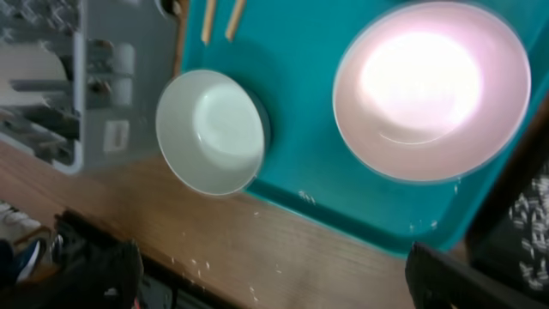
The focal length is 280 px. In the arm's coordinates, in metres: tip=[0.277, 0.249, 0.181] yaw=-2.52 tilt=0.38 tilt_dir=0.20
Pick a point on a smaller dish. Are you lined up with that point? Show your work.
Smaller dish: pixel (212, 119)
Where the gripper would land: (340, 139)
Gap right in the picture ≈ -0.140 m
Gap up in the picture ≈ 0.011 m
Picture right, in the arm's axes = (cos(yaw), sin(yaw)) = (cos(-2.52), sin(-2.52)) = (-0.813, -0.582)
Picture up, in the arm's axes = (-sin(yaw), cos(yaw)) = (0.582, -0.813)
Move = gap right · picture right + gap up · picture up = -0.140 · (-0.813, -0.582) + 0.011 · (0.582, -0.813) = (0.120, 0.073) m
New position = tip + move = (0.277, 0.249) + (0.120, 0.073) = (0.397, 0.322) m
Length of the move = √(0.120² + 0.073²) = 0.140 m
Lined up (within 0.02 m)? 0.140 ≥ 0.02, so no
